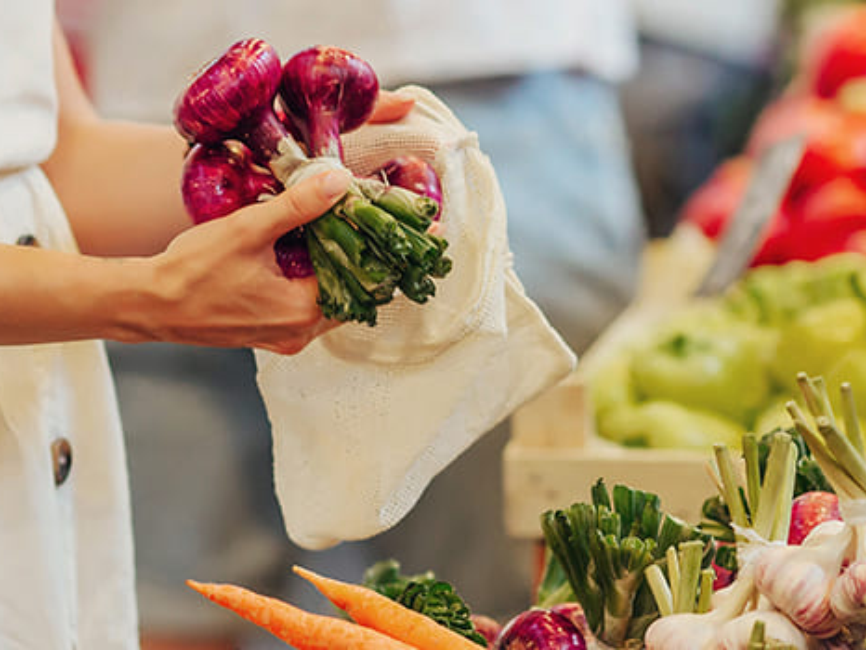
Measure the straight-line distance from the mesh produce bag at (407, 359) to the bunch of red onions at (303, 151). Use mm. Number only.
113
